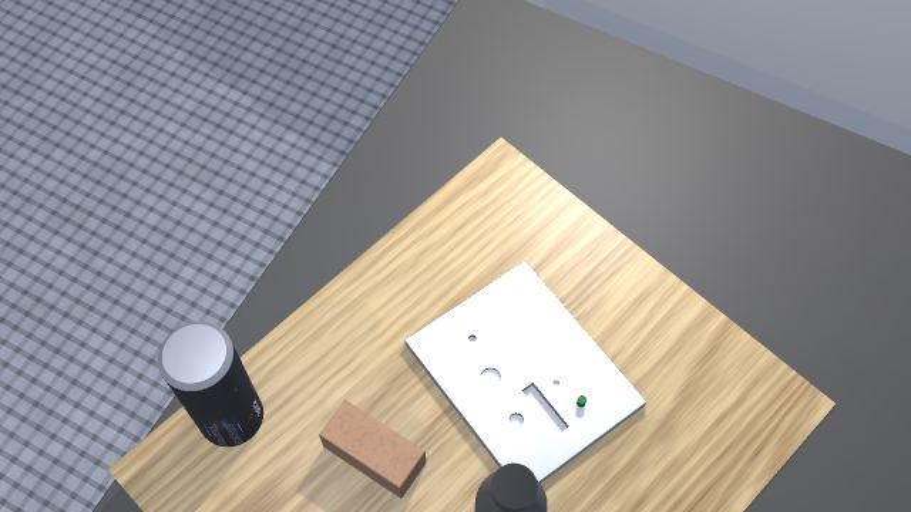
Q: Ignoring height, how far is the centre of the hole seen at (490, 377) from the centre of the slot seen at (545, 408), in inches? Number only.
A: 2.0
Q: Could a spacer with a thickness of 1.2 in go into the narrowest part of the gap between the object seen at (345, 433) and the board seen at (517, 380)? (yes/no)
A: Yes
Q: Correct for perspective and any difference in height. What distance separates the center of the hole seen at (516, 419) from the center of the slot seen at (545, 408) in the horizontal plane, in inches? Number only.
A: 1.0
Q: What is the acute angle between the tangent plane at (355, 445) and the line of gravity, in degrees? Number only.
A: 89
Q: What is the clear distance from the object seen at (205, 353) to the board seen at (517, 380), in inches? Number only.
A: 5.0
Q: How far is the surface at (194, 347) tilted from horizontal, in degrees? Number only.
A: 0
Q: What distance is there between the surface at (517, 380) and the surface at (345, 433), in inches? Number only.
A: 5.8
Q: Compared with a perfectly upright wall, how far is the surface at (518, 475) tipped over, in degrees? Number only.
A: 90
